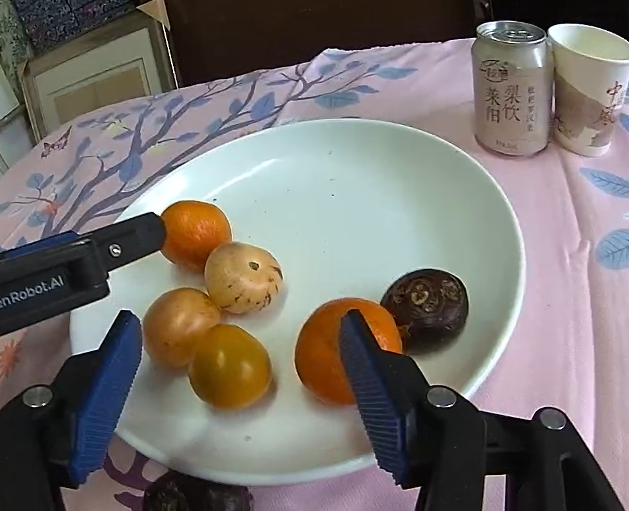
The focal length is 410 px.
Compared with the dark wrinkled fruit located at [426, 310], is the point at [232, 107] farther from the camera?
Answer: Yep
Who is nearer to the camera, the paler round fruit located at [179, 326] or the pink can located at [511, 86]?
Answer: The paler round fruit
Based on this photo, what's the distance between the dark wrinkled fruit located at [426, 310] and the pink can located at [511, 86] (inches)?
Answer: 6.8in
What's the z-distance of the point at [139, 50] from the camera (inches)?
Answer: 38.3in
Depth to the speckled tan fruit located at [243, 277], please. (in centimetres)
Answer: 20.1cm
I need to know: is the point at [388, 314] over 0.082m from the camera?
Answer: Yep
